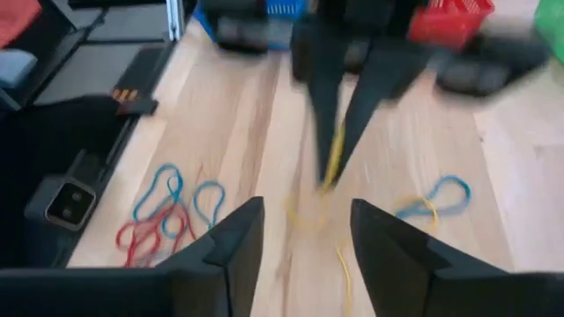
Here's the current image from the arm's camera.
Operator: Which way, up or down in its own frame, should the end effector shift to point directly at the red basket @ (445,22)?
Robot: up
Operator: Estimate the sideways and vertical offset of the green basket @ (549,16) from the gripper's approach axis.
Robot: 31.4 cm to the right, 9.8 cm up
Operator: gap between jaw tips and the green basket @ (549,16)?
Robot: 43.9 cm
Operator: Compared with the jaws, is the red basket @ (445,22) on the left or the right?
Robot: right
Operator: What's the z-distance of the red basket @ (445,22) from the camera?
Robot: 33.9 cm
